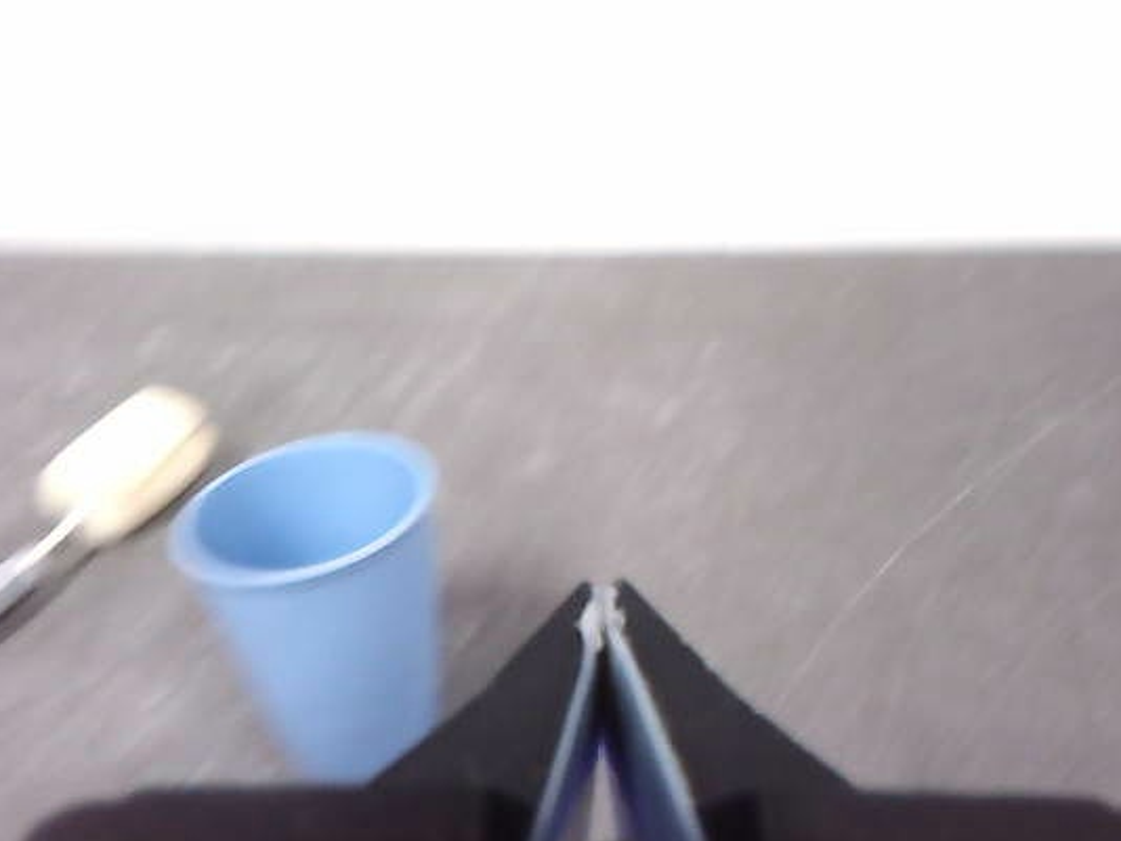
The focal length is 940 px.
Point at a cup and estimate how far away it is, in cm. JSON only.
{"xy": [318, 594], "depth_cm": 29.3}
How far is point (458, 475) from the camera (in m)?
0.52
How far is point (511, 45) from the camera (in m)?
0.73
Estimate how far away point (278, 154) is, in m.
0.81
